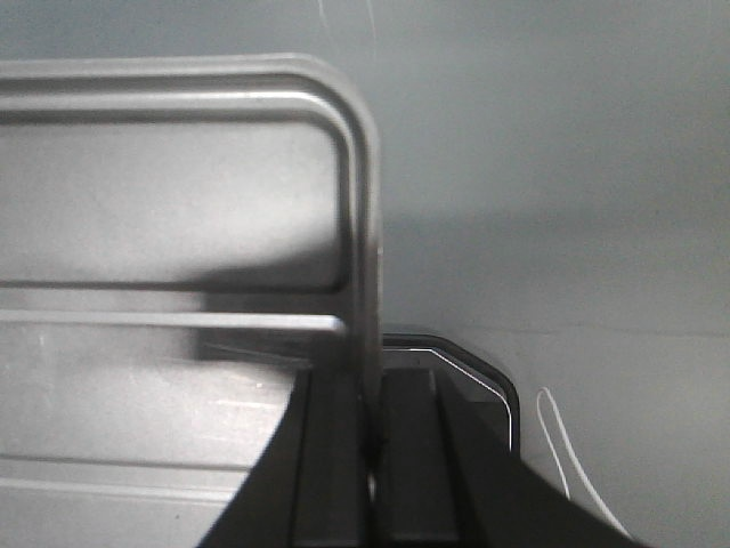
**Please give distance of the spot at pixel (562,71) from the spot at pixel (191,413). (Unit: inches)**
36.1 in

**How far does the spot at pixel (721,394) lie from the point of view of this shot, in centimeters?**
89.8 cm

